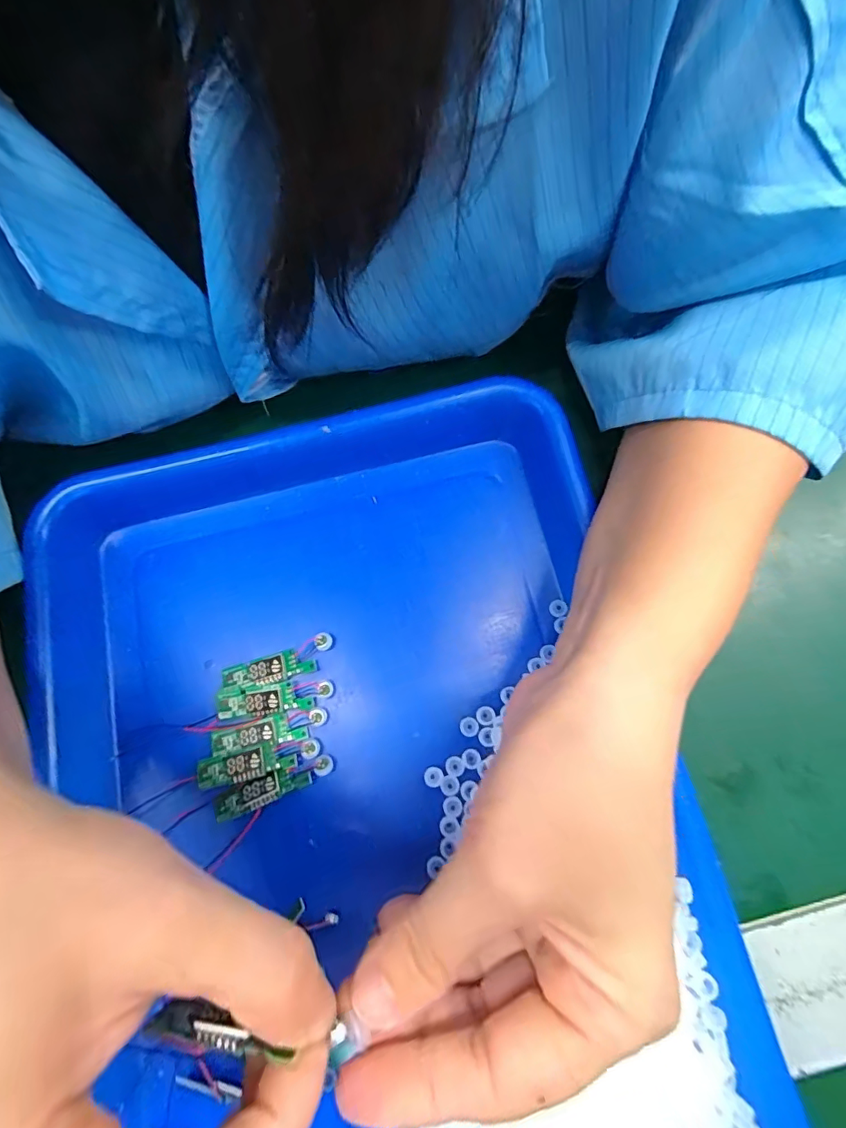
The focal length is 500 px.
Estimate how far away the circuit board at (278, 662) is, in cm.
22.3
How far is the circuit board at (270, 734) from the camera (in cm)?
21.6
